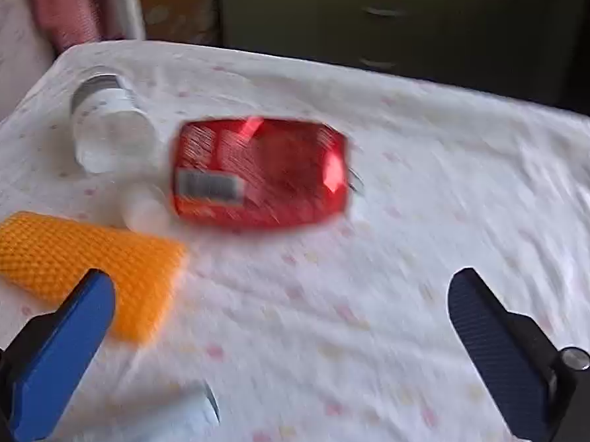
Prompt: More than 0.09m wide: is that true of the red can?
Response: no

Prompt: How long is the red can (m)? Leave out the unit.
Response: 0.106

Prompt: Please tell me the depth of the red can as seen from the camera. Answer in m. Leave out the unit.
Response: 0.244

